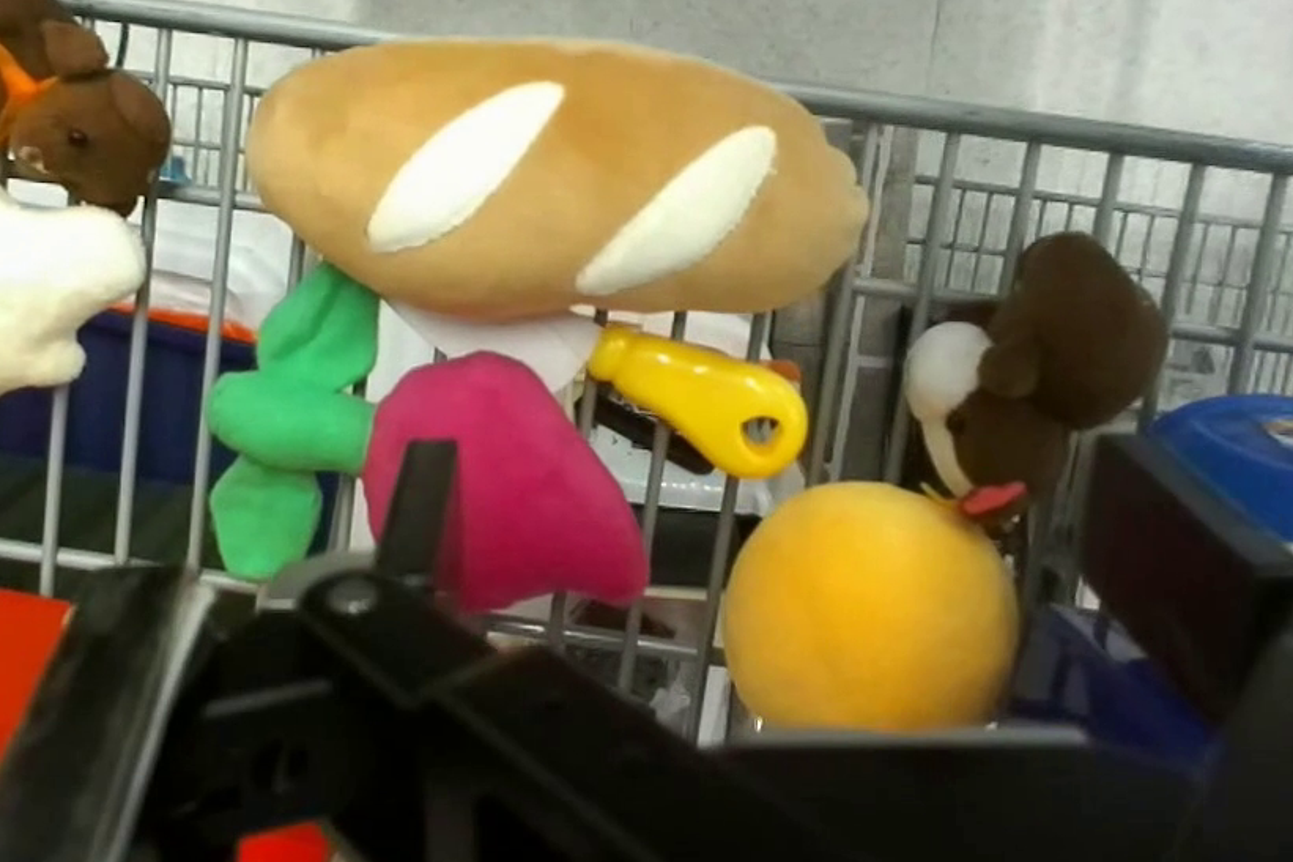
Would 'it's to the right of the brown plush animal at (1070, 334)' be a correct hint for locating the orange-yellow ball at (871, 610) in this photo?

No

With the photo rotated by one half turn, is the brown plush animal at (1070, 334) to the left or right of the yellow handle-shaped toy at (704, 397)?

Left

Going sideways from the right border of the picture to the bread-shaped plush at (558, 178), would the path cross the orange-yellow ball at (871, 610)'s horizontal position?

Yes

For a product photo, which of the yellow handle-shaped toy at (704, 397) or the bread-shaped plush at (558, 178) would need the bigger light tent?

The bread-shaped plush

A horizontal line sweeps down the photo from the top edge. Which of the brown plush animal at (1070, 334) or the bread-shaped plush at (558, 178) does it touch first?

The bread-shaped plush

